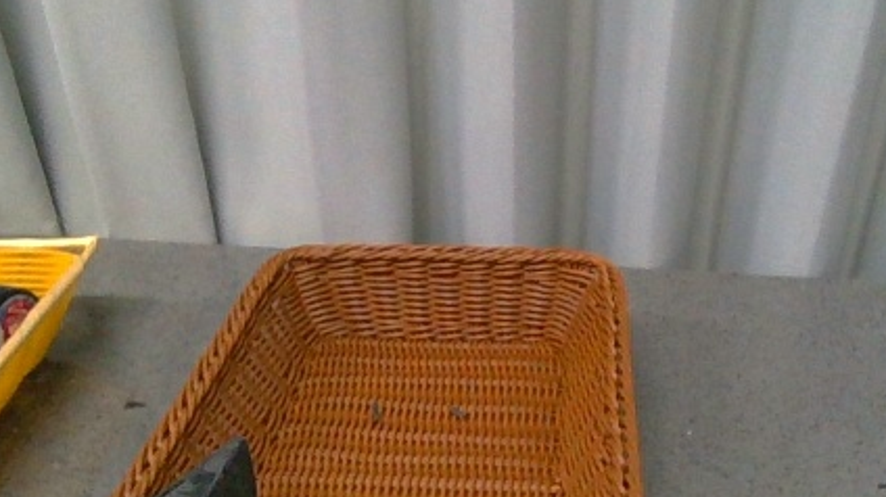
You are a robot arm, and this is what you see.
Is the gripper to the left or right of the basket at (x=425, y=397) in the image?
=> Right
After the gripper moves 80 centimetres in its pointing direction, are the fingertips short of the point level with the basket at (x=425, y=397)?
=> No
